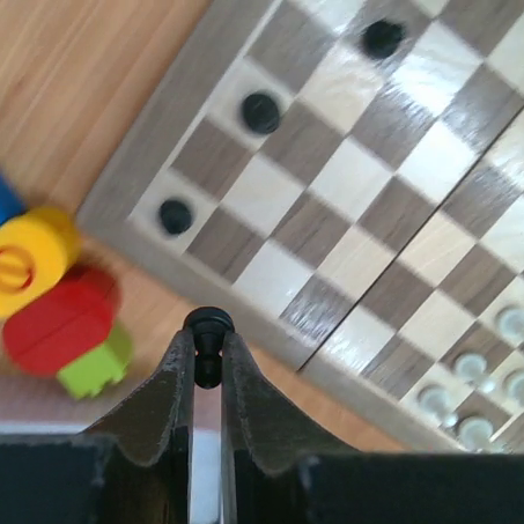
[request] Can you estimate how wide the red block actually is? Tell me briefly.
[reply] Close to 3.7 cm.
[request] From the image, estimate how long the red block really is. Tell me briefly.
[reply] It comes to about 6.7 cm.
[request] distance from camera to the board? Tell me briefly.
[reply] Estimated at 24.7 cm.
